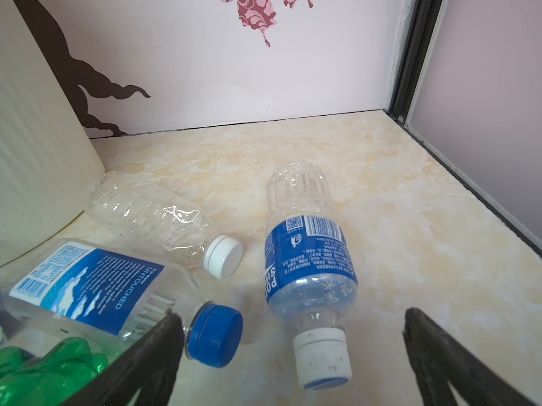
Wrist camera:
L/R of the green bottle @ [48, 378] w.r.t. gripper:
left
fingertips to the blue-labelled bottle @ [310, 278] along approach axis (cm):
3.8
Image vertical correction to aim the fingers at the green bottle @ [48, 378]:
down
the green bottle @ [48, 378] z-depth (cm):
11.6
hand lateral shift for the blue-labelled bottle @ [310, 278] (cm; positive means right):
1.2
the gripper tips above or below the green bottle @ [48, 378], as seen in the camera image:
above
